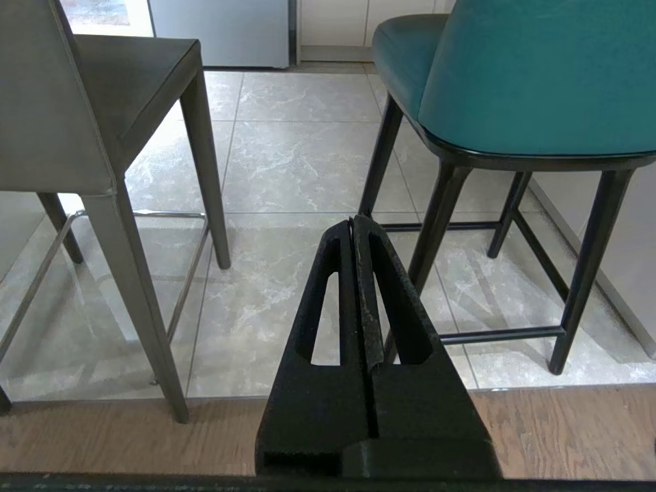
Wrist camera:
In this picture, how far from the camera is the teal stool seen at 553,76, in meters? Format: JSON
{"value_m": 0.49}
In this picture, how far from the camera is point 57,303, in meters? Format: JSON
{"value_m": 1.05}
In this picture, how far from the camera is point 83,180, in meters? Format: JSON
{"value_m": 0.49}
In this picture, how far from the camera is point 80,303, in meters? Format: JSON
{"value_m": 1.06}
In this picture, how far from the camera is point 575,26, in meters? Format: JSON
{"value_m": 0.45}
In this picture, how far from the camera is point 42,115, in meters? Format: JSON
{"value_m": 0.43}
